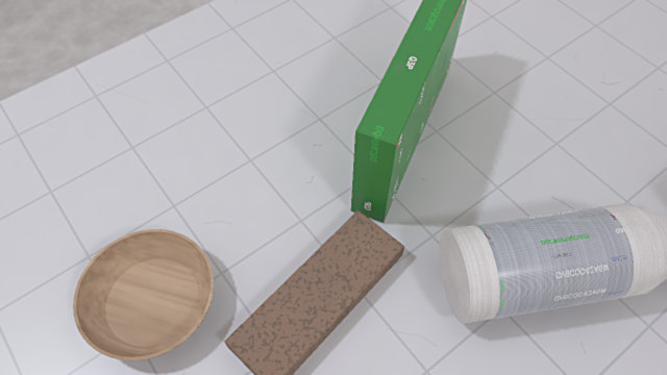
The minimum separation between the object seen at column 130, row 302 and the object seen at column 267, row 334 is 1.5 centimeters.
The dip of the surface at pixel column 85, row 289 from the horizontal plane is 66 deg.
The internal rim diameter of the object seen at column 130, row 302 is 7.0 centimeters.
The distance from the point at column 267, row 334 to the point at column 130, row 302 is 8.2 centimeters.
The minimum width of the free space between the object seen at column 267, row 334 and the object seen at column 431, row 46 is 0.4 centimeters.
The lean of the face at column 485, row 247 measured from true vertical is 83 deg.
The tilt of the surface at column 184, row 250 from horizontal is 58 deg.
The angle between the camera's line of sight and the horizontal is 58 deg.
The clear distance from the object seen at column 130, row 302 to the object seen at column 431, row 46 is 8.9 centimeters.
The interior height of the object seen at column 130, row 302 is 1.6 centimeters.
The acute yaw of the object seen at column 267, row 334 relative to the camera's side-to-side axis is 48 deg.
